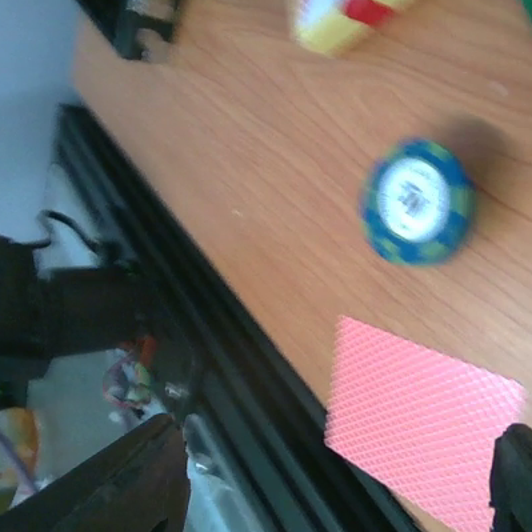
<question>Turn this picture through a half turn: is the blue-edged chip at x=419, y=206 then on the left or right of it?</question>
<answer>left</answer>
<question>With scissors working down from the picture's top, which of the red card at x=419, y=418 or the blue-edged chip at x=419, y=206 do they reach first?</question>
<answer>the blue-edged chip</answer>
